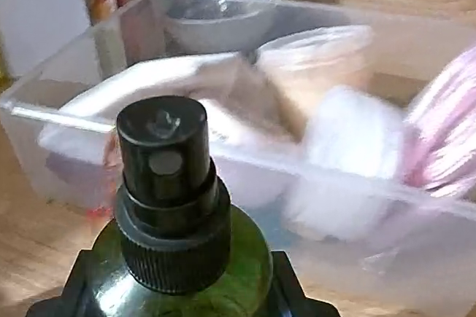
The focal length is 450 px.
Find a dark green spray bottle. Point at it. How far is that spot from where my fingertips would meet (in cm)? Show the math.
Where the fingertips would meet: at (182, 278), depth ≈ 12.9 cm
Dark green spray bottle: at (179, 272), depth ≈ 8.0 cm
Forward = object depth - fingertip depth = 8.0 - 12.9 = -4.9 cm
Right of the fingertips ≈ -0.1 cm
Down from the fingertips ≈ -1.5 cm
Straight-line distance = √(forward² + right² + down²) = √((-4.9)² + (-0.1)² + (-1.5)²) = 5.1 cm
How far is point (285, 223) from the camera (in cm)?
18.5
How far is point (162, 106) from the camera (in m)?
0.069
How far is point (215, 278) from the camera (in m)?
0.087
